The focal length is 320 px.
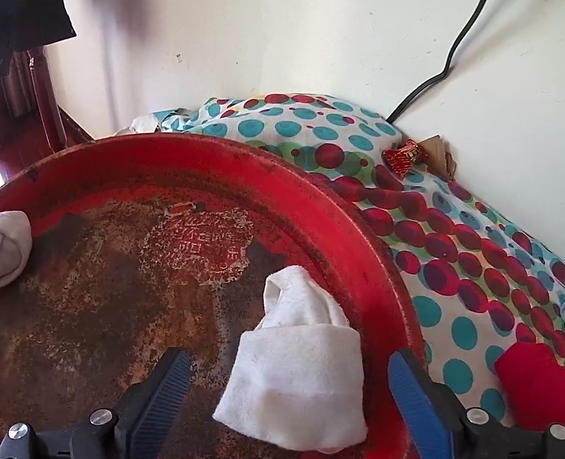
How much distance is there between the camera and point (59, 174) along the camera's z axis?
0.21m

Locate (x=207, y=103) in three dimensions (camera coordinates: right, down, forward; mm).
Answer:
(-123, -213, 489)

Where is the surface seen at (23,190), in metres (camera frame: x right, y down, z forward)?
(-0.206, -0.039, 0.190)

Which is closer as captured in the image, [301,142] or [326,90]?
[301,142]

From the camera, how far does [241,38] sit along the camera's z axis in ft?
1.40

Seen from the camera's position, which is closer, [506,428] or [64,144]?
[506,428]

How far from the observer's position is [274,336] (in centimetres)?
12.1

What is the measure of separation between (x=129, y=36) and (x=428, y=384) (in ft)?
2.90

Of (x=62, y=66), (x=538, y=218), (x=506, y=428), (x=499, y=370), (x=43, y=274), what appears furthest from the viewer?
(x=62, y=66)

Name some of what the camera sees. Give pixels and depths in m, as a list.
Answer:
- white sock [300, 372]: 0.112 m
- white wall [341, 23]: 0.318 m
- dotted cloth [453, 239]: 0.247 m

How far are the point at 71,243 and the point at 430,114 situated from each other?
362 millimetres

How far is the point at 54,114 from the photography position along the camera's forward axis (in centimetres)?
74.4

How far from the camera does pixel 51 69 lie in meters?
1.31

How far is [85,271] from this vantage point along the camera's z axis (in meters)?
0.18

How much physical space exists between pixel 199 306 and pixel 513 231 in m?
0.31

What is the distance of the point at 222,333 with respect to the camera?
165mm

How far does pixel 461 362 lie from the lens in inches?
6.57

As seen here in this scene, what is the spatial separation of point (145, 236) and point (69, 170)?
0.315ft
